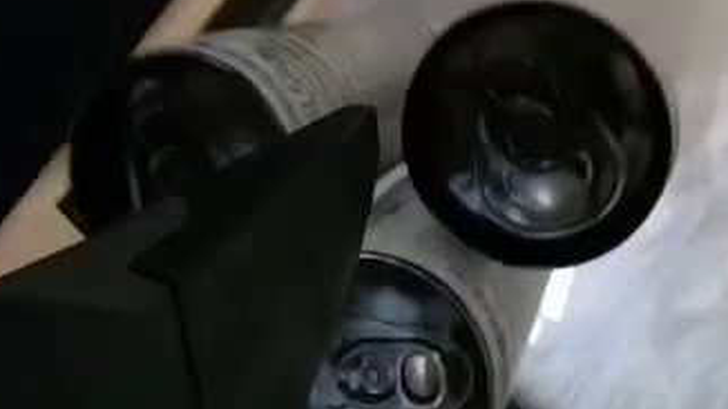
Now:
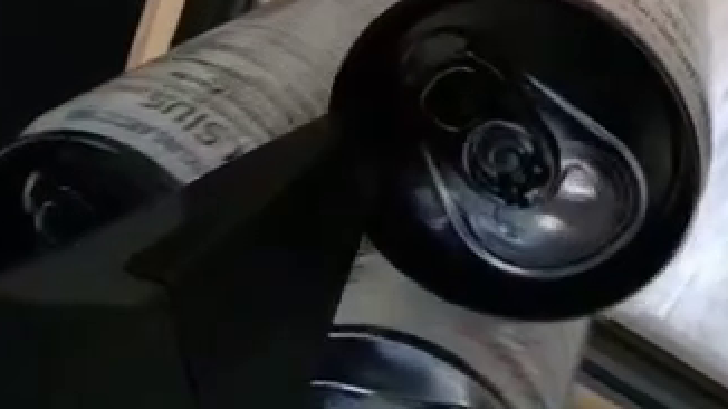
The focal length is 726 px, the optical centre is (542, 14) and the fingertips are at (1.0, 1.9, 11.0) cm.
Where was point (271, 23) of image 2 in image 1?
[330, 29]
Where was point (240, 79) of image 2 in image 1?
[315, 58]
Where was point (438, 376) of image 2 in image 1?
[435, 308]
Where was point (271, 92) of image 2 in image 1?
[334, 75]
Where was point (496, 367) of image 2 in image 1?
[479, 311]
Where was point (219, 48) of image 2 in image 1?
[296, 33]
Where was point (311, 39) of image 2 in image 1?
[363, 47]
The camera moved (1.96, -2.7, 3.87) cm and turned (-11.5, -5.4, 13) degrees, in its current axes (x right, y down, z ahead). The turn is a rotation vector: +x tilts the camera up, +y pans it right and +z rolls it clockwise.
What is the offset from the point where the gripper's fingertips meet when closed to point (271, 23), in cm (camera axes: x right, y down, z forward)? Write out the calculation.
Match in image 1: (330, 29)
Lens distortion: small
With the camera's turn undone = (330, 29) rotated by (11.5, 5.4, -13) degrees = (393, -76)
Shift in x = 393 - 271 = 122 px
Pixels from centre = 393 - 542 = -149 px
Depth = (focal length × move right - pixels from centre × move ahead) / shift = (726 × 1.96 - (-149) × 3.87) / 122 = (1422.96 - (-576.63)) / 122 = 1999.59 / 122 = 16.4 cm
Right of the camera = (x - centre x) × depth / focal length = (271 - 542) × 16.4 / 726 = -6.1 cm
Down from the camera = (y - centre y) × depth / focal length = (23 - 14) × 16.4 / 726 = 0.2 cm
From the fingertips = (right, down, depth) - fingertips = (-6.1, 0.2, 16.4) - (1.0, 1.9, 11.0) = (-7.1, -1.7, 5.4) cm
Between the fingers? no
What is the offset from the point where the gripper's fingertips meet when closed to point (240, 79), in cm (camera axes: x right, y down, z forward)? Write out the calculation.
Match in image 1: (315, 58)
Lens distortion: small
With the camera's turn undone = (315, 58) rotated by (11.5, 5.4, -13) degrees = (386, -45)
Shift in x = 386 - 240 = 146 px
Pixels from centre = 386 - 542 = -156 px
Depth = (focal length × move right - pixels from centre × move ahead) / shift = (726 × 1.96 - (-156) × 3.87) / 146 = (1422.96 - (-603.72)) / 146 = 2026.68 / 146 = 13.9 cm
Right of the camera = (x - centre x) × depth / focal length = (240 - 542) × 13.9 / 726 = -5.8 cm
Down from the camera = (y - centre y) × depth / focal length = (79 - 14) × 13.9 / 726 = 1.2 cm
From the fingertips = (right, down, depth) - fingertips = (-5.8, 1.2, 13.9) - (1.0, 1.9, 11.0) = (-6.8, -0.7, 2.9) cm
Between the fingers? no
